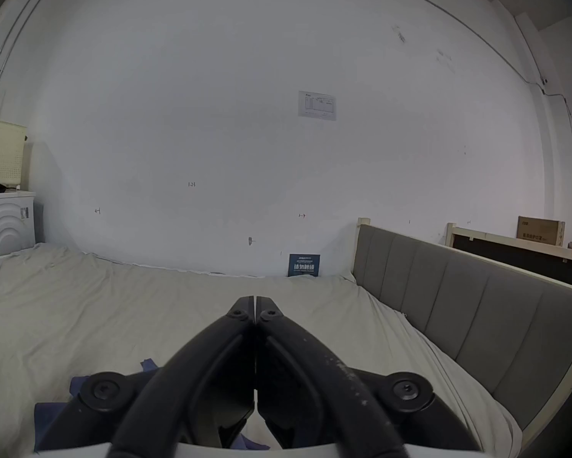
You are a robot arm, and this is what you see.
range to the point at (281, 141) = 1.114 m
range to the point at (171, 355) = 0.449 m
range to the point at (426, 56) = 1.168 m
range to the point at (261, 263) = 1.195 m
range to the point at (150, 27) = 0.818 m
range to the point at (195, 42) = 0.915 m
